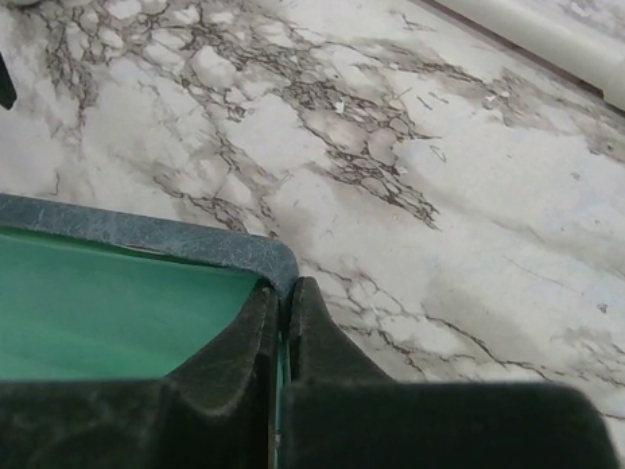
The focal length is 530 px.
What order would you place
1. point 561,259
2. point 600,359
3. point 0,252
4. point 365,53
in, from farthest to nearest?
1. point 365,53
2. point 561,259
3. point 600,359
4. point 0,252

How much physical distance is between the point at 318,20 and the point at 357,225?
0.16 metres

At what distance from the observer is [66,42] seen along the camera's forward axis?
33.5cm

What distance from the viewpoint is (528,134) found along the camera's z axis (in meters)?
0.28

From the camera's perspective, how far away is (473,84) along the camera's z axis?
304 mm

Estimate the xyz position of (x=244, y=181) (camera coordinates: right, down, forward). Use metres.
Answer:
(-0.035, -0.027, 0.272)

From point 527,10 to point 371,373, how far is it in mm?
289

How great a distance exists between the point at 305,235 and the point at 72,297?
0.11 m

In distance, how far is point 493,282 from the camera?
0.24m

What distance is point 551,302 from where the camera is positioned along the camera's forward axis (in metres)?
0.23

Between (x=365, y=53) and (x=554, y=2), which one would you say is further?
(x=554, y=2)

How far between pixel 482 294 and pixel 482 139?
0.09 metres

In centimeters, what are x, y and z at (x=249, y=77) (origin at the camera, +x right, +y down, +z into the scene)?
(-3.7, -9.3, 31.2)

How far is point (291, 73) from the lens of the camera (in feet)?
1.03

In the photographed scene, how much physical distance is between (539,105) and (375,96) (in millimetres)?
92

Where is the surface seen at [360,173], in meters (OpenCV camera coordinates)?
(0.025, -0.032, 0.273)

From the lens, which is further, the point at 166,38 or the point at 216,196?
the point at 166,38

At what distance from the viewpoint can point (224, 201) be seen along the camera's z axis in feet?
0.87

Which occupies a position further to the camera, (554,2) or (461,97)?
(554,2)

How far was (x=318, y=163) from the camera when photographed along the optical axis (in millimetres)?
276

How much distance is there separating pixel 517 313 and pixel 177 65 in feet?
0.78

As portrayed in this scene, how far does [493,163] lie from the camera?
0.27 m

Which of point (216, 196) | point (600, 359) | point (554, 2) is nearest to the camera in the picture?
point (600, 359)
